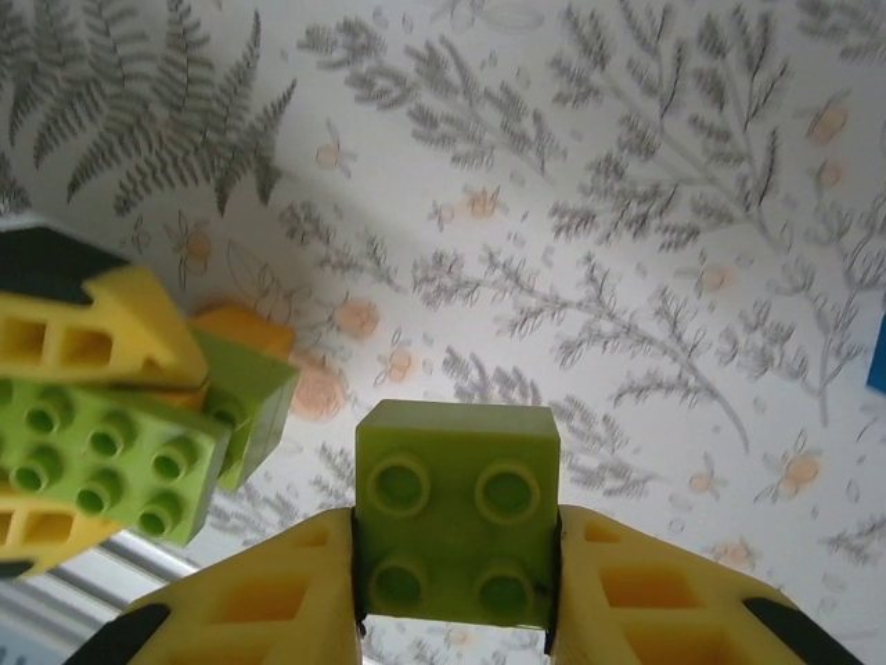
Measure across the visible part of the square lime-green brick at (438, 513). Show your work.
True size: about 3.1 cm
Opposite edges: (356, 512), (557, 515)
Size in pixels = sqrt((557 - 356)^2 + (515 - 512)^2) = 201 px
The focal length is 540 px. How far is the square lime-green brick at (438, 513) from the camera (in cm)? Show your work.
Depth = focal length * true size / size in pixels = 540 * 3.1 / 201 = 8.3 cm
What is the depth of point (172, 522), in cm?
13.1
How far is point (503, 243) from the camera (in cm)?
21.7
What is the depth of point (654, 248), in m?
0.213
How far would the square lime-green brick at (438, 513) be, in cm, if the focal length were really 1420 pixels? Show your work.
Depth = focal length * true size / size in pixels = 1420 * 3.1 / 201 = 21.9 cm
